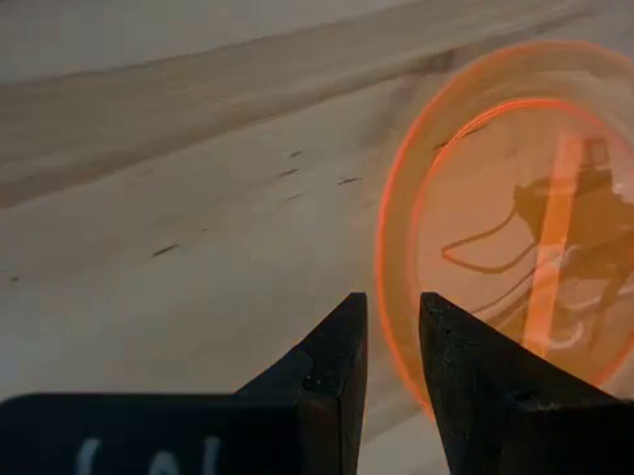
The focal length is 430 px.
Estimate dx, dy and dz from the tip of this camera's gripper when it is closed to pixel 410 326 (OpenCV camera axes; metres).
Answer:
(0.012, 0.012, 0.042)

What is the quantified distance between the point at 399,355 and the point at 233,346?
57 millimetres

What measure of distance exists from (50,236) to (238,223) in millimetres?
51

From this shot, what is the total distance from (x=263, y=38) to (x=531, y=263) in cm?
12.7

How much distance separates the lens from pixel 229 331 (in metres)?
0.137

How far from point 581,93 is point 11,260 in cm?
20.7

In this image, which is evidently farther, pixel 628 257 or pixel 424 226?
pixel 628 257

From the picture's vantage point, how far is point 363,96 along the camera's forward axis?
146 mm

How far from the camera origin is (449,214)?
153 mm

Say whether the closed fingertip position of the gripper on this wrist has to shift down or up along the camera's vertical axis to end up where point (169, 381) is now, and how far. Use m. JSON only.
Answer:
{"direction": "down", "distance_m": 0.024}

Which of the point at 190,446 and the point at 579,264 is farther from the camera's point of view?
the point at 579,264

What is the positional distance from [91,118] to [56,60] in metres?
0.018

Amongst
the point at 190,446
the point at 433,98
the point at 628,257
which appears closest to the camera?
the point at 190,446

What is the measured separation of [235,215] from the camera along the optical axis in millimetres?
137

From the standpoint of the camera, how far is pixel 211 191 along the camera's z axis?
0.136m

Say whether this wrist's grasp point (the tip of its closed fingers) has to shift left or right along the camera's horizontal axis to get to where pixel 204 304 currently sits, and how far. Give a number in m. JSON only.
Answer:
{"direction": "left", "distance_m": 0.056}

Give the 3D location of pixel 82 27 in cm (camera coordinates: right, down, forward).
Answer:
(-6.6, -6.0, 12.8)

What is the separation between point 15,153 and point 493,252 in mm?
155

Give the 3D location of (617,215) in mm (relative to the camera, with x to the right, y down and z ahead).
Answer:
(129, -9, 171)

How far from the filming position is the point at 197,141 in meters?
0.135

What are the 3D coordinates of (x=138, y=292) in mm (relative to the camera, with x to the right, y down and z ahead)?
(-52, 16, 131)

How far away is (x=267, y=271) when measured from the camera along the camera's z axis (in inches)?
5.50

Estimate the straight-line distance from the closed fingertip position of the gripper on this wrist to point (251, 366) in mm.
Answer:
56

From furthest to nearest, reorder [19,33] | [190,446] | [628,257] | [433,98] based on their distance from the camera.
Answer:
[628,257]
[433,98]
[19,33]
[190,446]

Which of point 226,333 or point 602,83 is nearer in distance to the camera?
point 226,333

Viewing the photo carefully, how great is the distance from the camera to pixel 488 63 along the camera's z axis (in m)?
0.156

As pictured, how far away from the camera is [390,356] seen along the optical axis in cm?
14.9
